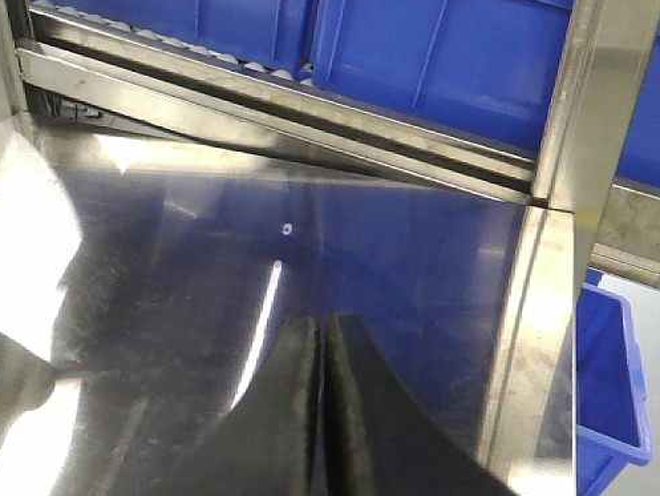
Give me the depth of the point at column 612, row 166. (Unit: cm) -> 58.1 centimeters
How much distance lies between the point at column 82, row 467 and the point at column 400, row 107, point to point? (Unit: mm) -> 488 millimeters
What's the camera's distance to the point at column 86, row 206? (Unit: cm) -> 58.4 centimeters
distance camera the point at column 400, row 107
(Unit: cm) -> 71.5 centimeters
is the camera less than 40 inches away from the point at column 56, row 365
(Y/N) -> Y
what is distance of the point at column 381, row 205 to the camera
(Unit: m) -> 0.613 meters
